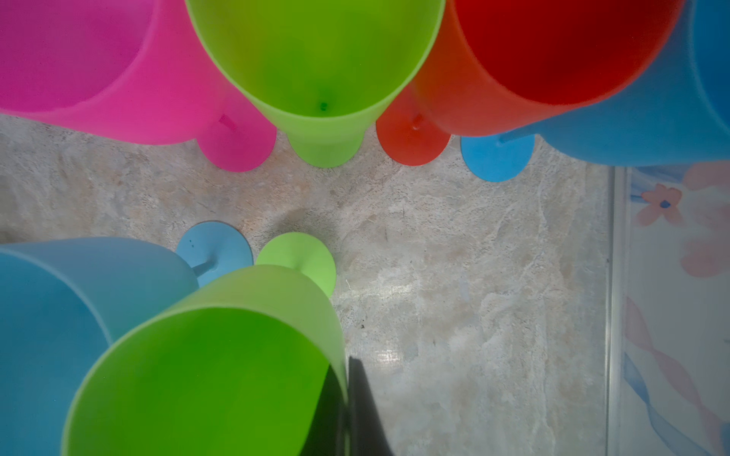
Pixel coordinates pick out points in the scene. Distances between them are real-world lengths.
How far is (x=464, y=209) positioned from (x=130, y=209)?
32.5cm

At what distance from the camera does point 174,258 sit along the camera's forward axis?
14.5cm

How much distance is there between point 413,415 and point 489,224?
21.0cm

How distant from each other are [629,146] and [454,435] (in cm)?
30.0

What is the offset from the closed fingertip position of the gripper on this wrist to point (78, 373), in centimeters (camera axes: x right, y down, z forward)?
(-13.6, 2.0, 3.6)

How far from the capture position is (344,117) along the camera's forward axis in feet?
0.280

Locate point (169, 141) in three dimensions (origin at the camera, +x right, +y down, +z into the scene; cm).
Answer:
(-9.0, -4.1, 13.1)

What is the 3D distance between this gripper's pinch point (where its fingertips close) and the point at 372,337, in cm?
18.5

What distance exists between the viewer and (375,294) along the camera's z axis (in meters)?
0.264

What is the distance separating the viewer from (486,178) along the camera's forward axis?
257mm

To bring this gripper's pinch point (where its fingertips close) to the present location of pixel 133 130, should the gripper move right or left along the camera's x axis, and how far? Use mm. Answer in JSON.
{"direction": "left", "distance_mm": 86}

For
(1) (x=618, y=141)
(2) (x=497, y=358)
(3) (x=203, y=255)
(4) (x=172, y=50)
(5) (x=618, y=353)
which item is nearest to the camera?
(4) (x=172, y=50)

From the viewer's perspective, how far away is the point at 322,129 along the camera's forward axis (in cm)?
9.5

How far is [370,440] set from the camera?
5.9 centimetres

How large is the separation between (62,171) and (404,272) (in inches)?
13.27

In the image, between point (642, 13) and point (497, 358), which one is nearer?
point (642, 13)

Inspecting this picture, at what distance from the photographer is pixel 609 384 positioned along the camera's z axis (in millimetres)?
290

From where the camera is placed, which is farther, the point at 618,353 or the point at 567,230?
the point at 618,353

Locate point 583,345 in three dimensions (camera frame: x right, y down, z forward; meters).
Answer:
(0.262, 0.122, 0.281)

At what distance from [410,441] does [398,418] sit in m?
0.031

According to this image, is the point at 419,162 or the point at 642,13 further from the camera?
the point at 419,162

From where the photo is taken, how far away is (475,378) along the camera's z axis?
10.95 inches

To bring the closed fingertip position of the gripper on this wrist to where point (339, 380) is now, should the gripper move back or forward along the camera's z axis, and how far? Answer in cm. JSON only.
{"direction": "back", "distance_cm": 2.0}

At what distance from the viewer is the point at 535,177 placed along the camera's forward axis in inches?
10.25

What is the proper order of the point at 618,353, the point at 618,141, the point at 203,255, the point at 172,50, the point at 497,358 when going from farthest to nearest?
the point at 618,353 → the point at 497,358 → the point at 203,255 → the point at 618,141 → the point at 172,50

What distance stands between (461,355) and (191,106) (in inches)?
12.16

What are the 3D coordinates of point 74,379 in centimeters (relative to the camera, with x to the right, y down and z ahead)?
(-13.7, 7.2, 12.9)
